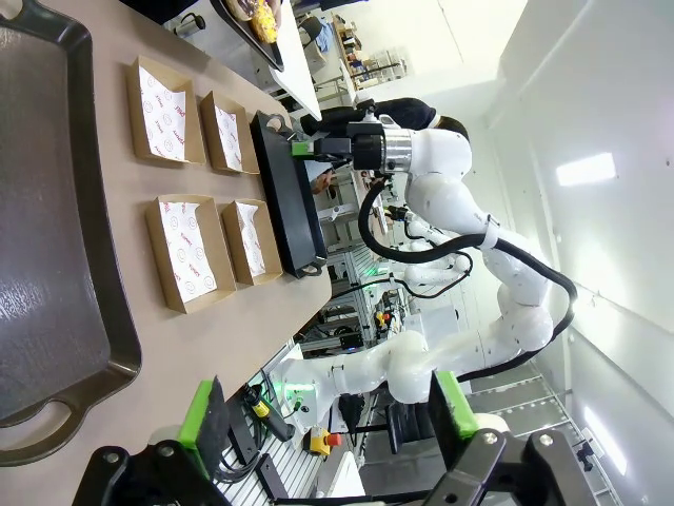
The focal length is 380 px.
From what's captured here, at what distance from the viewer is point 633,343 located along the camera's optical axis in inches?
84.63

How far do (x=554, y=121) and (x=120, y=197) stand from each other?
350.2cm

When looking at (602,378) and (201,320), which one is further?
(602,378)

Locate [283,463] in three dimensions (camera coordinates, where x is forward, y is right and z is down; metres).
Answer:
(0.873, -0.135, 0.523)

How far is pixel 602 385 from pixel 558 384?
1.25 m

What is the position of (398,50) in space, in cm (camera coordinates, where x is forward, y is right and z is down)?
(446.9, 81.4, -273.5)

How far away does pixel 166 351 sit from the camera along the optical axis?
406mm

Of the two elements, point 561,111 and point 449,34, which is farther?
point 449,34

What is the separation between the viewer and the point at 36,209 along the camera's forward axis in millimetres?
262

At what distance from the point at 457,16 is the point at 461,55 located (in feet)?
1.73

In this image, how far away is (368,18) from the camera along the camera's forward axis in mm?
4434

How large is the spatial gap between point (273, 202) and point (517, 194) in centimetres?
428.4

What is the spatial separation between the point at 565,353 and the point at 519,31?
337.9 centimetres

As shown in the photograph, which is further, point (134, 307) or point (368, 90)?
point (368, 90)

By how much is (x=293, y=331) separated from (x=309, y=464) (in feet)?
1.67

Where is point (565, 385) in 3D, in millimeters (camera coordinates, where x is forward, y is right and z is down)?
(3617, 2584, 1437)

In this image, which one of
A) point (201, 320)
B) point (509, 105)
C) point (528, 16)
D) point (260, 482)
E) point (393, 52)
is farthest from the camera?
point (393, 52)

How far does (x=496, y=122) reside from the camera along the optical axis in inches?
173.61

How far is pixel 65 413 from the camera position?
0.24 metres

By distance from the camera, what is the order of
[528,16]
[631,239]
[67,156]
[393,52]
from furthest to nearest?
[393,52]
[528,16]
[631,239]
[67,156]

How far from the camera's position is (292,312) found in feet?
2.64

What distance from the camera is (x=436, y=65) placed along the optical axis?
436.5 cm

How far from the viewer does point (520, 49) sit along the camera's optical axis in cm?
304.7
